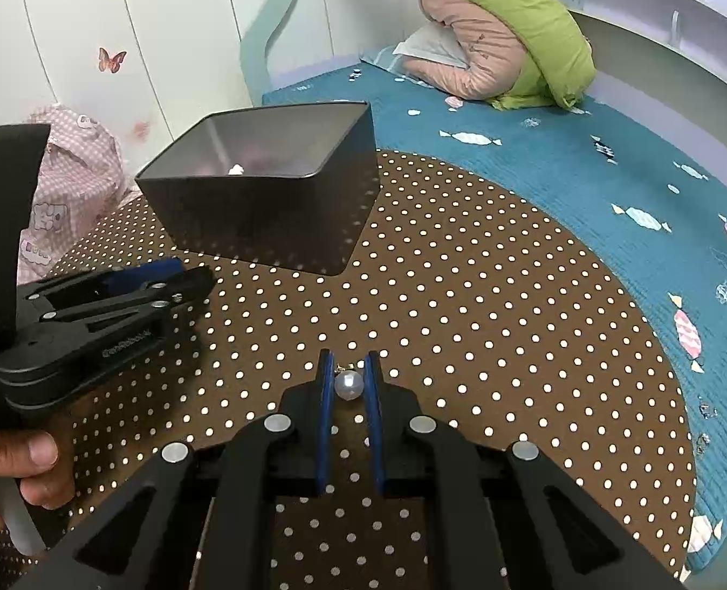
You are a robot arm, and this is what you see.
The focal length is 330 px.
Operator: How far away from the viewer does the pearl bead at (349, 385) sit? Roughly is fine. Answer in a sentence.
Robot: The pearl bead at (349, 385) sits 140 mm from the camera.
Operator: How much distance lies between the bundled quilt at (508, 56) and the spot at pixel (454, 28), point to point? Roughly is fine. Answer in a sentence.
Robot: The bundled quilt at (508, 56) and the spot at pixel (454, 28) sit about 236 mm from each other.
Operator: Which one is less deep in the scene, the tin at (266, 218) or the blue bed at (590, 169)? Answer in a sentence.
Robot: Comparing the tin at (266, 218) and the blue bed at (590, 169), the smaller distance from the camera belongs to the tin.
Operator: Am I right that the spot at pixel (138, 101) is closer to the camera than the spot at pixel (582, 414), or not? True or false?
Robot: false
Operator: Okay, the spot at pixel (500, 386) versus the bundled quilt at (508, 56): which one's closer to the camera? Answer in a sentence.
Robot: When the spot at pixel (500, 386) and the bundled quilt at (508, 56) are compared by distance to the camera, the closer is the spot at pixel (500, 386).
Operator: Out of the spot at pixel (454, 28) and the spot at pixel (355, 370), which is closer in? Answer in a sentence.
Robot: In this photo, of the spot at pixel (454, 28) and the spot at pixel (355, 370), the one closer to the camera is the spot at pixel (355, 370).
